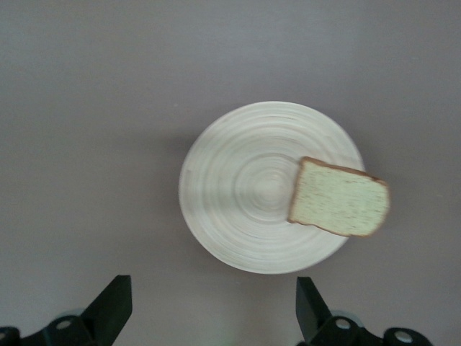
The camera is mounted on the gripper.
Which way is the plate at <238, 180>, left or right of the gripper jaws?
From what I can see, right.

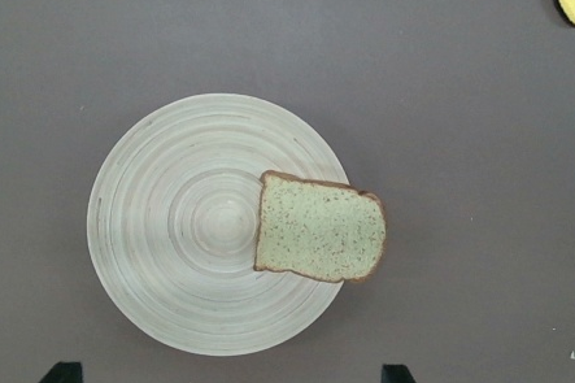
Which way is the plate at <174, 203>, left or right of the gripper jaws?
From what I can see, left.

